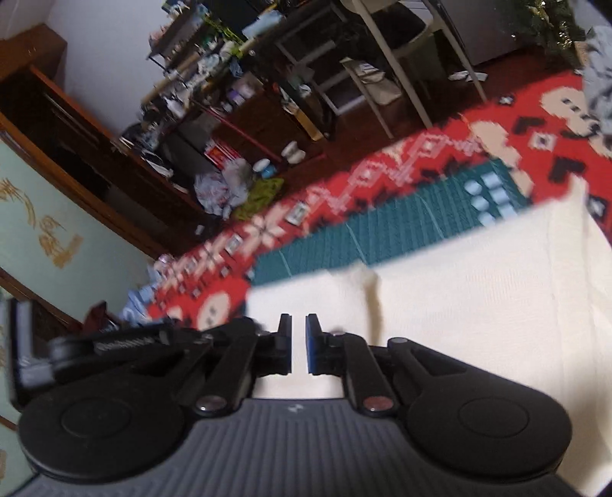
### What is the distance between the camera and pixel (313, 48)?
1.41 m

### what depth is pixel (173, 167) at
2.02 m

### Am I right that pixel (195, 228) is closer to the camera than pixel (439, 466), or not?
No

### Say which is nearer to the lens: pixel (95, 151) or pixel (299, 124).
Pixel (299, 124)

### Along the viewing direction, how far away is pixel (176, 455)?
0.04 m

